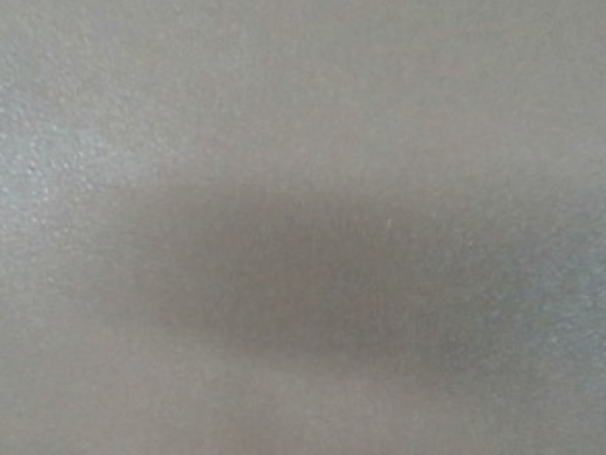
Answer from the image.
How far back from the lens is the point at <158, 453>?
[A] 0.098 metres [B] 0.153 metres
[B] 0.153 metres
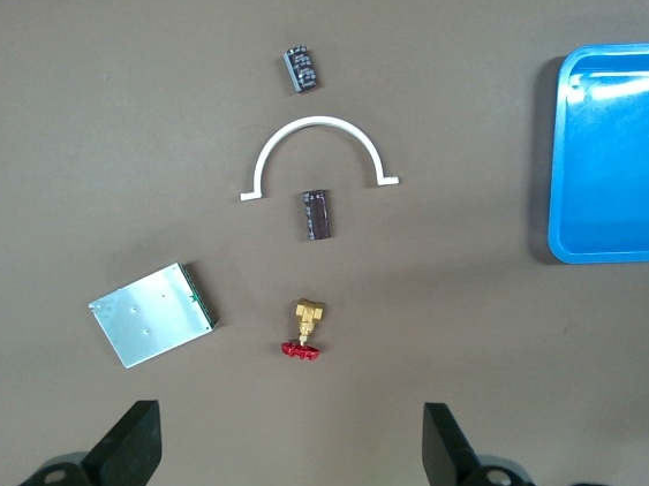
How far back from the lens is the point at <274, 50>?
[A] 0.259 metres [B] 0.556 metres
[B] 0.556 metres
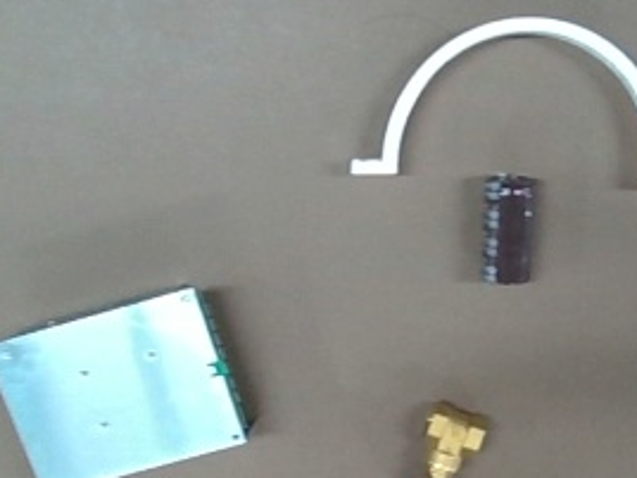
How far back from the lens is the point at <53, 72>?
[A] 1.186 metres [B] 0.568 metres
[B] 0.568 metres
